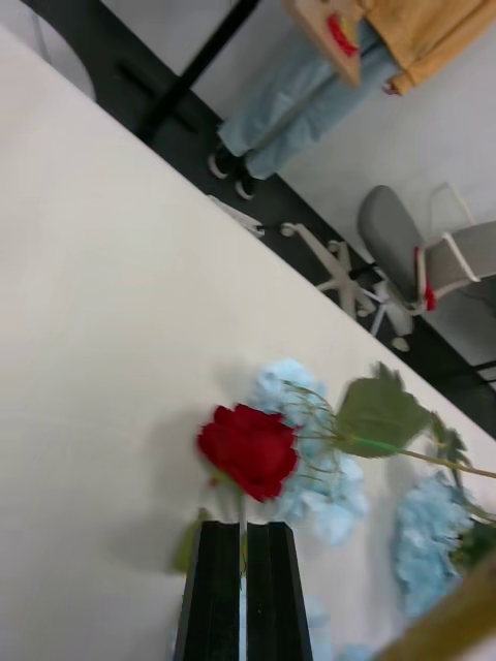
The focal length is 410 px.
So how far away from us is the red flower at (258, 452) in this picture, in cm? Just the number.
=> 30.9
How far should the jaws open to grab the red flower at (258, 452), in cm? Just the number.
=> 7.5
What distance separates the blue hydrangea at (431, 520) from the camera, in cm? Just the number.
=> 48.4
